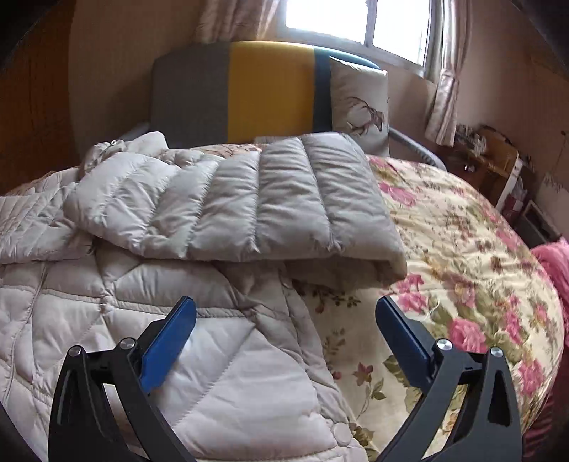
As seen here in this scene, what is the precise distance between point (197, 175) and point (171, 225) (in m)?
0.06

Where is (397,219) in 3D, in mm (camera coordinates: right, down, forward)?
(147, -25, 258)

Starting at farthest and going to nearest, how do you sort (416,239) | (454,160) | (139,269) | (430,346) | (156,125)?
(454,160) > (156,125) > (416,239) > (139,269) > (430,346)

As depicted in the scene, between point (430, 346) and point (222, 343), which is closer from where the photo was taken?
point (430, 346)

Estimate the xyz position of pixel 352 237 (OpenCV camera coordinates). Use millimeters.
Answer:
(42, 0, 129)

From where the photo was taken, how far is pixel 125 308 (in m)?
0.11

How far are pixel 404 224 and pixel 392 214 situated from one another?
0.02 meters

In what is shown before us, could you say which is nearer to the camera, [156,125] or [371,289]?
[371,289]

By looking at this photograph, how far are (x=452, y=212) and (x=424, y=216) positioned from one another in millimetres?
86

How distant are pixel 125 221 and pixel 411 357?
0.19 metres

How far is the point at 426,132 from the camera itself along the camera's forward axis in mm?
1210

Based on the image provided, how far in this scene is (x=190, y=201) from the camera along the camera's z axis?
0.15 m

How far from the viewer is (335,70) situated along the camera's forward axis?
0.73 m

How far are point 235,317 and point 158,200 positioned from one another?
0.11m

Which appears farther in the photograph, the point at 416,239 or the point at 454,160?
the point at 454,160

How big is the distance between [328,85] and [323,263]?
3.182 feet

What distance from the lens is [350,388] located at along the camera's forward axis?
109mm

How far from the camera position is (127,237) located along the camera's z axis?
12.6 centimetres

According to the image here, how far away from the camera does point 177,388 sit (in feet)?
0.24

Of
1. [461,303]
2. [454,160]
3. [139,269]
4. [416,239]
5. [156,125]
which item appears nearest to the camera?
[139,269]

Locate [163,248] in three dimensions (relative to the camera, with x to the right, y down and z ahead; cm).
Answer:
(-8.0, 0.7, 13.0)

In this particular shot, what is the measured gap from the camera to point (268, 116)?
860 millimetres

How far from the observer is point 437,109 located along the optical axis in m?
1.06
